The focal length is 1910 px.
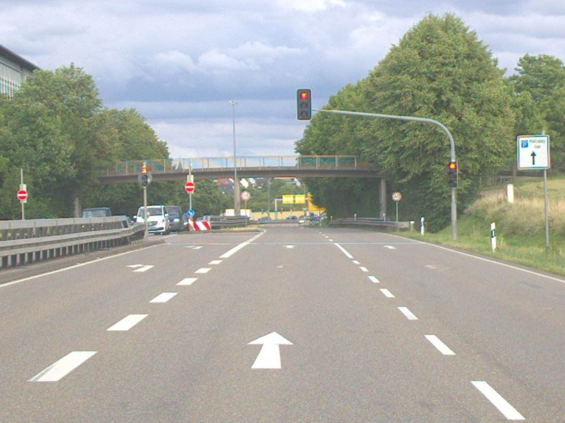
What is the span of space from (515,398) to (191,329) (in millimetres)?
8254

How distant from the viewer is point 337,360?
18083 millimetres

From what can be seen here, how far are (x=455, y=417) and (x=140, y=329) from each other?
955cm

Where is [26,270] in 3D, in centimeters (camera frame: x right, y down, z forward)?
(-503, 116, 3759)

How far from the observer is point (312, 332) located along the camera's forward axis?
22106 mm

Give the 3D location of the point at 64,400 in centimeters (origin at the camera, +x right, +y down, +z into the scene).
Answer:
(-165, 143, 1448)

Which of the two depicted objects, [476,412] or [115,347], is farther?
[115,347]

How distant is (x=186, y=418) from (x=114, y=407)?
0.97 metres

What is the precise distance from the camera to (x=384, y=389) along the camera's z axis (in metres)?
15.4

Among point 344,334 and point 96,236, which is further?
point 96,236

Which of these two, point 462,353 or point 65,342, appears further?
point 65,342

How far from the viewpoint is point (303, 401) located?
47.0 ft

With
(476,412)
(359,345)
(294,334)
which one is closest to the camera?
(476,412)

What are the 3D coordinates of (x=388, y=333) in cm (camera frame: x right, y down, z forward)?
(122, 140, 2205)

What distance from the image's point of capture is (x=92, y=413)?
1355cm

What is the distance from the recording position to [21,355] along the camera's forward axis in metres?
18.9

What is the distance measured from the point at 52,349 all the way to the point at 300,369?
11.3 feet

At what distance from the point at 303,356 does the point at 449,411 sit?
193 inches

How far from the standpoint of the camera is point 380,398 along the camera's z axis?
14.6 m

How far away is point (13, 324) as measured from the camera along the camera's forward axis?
23420 millimetres

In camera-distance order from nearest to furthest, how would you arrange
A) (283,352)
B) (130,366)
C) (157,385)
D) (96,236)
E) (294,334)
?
(157,385)
(130,366)
(283,352)
(294,334)
(96,236)

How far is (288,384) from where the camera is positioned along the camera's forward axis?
1561cm

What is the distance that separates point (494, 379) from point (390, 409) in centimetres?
266
